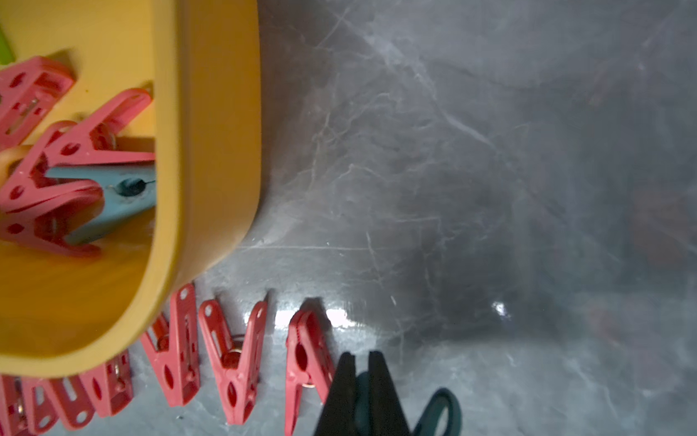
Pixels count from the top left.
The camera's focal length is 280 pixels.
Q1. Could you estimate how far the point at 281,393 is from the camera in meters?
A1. 0.142 meters

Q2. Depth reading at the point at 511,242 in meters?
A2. 0.115 meters

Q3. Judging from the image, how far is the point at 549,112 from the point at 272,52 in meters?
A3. 0.116 meters

